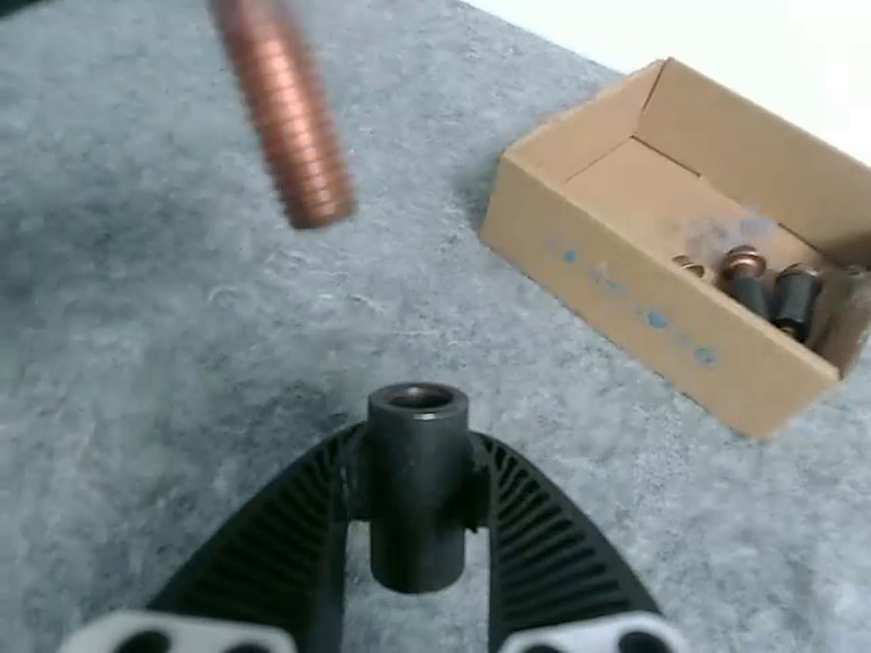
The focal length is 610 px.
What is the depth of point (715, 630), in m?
0.198
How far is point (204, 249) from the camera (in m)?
0.259
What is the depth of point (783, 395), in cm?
22.9
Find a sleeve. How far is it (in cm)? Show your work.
Pixel: (415, 482)
Endpoints: (402, 383), (426, 592)
Apparent span = √((426 - 402)² + (592 - 383)²) = 210 px
Actual span ≈ 4.0 cm
Depth = focal length × actual span / apparent span = 610 × 4.0 / 210 = 11.6 cm
